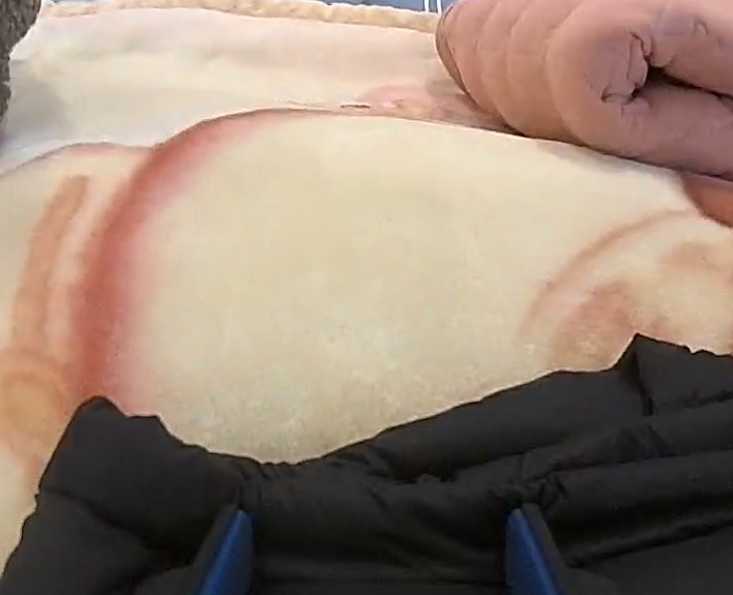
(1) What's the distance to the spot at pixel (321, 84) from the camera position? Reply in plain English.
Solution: In this image, the depth of the spot at pixel (321, 84) is roughly 0.45 meters.
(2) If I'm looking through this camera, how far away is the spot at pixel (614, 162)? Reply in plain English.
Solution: The spot at pixel (614, 162) lies at roughly 0.26 meters from the camera.
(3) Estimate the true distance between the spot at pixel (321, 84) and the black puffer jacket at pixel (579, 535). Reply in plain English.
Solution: The spot at pixel (321, 84) and the black puffer jacket at pixel (579, 535) sit about 0.40 meters from each other.
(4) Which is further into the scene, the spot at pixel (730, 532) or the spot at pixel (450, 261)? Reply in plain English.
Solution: Given the spot at pixel (730, 532) and the spot at pixel (450, 261), the farther one from the lens is the spot at pixel (450, 261).
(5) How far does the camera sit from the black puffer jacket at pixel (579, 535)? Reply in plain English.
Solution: In camera coordinates, the black puffer jacket at pixel (579, 535) has a depth of 0.12 meters.
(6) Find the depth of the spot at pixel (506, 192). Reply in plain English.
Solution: From the look of it, the spot at pixel (506, 192) is 0.23 meters from the camera.
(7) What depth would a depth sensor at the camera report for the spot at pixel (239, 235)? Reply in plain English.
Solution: Along the camera's viewing axis, the spot at pixel (239, 235) is 0.19 meters out.
